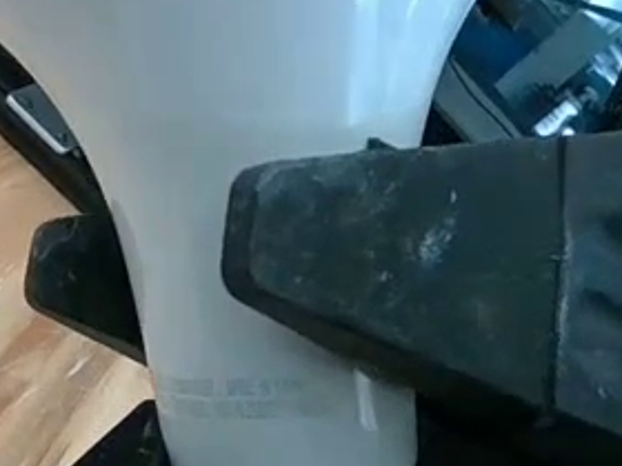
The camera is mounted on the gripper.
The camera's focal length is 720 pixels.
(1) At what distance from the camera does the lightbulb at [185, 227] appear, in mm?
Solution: 75 mm
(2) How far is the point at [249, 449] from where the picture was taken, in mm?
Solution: 77 mm
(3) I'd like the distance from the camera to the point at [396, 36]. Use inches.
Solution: 3.0 in
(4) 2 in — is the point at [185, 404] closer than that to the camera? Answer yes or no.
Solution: no
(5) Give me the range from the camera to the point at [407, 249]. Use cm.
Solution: 6.9 cm
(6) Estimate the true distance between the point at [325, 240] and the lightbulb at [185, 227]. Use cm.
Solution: 1.7 cm
